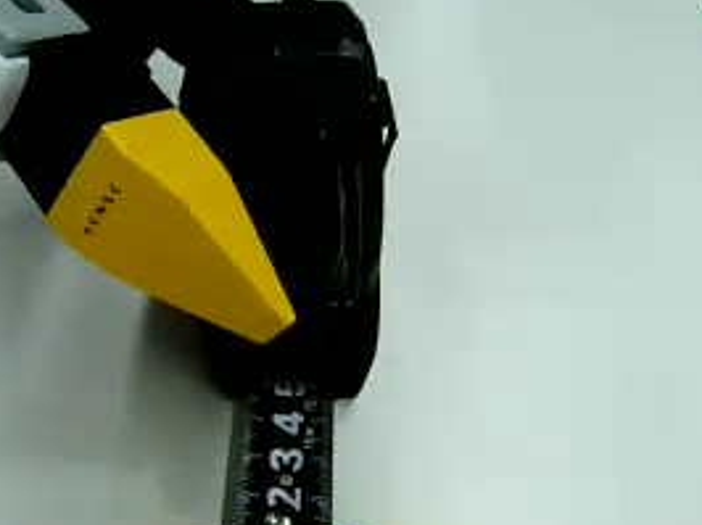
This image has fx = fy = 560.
<question>Compute the depth of point column 442, row 275 in camera coordinates. [mm] No need to be exact.</question>
<answer>Its depth is about 196 millimeters.</answer>
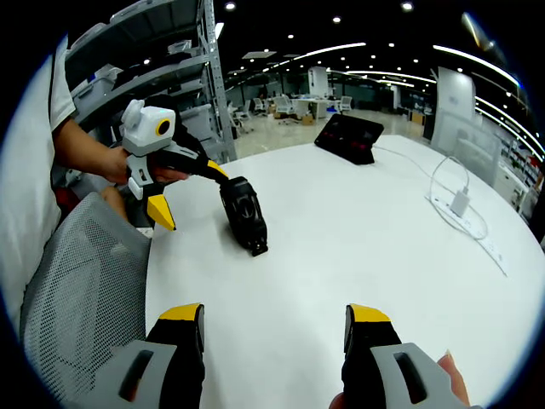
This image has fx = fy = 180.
<question>Compute the depth of point column 326, row 207 in camera coordinates. [mm] No need to be exact.</question>
<answer>Its depth is about 320 millimeters.</answer>
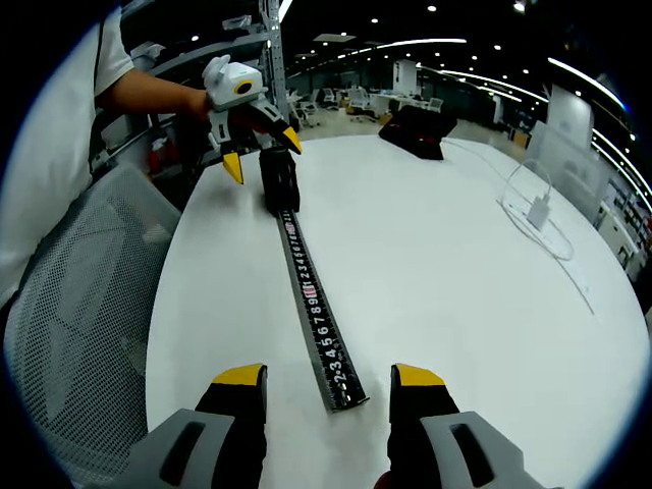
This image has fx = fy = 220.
<question>Compute the depth of point column 237, row 317 in camera coordinates. [mm] No need to be exact.</question>
<answer>Its depth is about 179 millimeters.</answer>
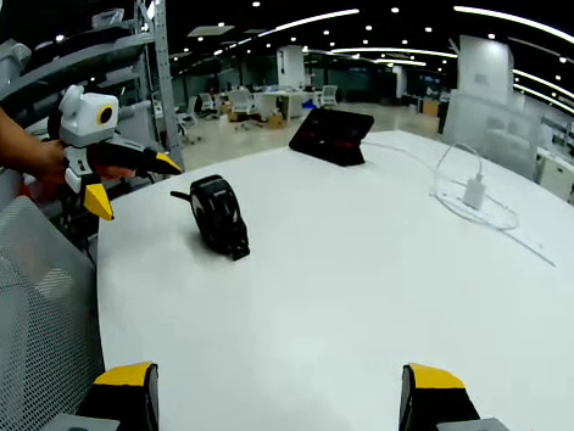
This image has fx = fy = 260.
<question>Compute the depth of point column 407, row 212 in camera coordinates. [mm] No need to be exact.</question>
<answer>Its depth is about 383 millimeters.</answer>
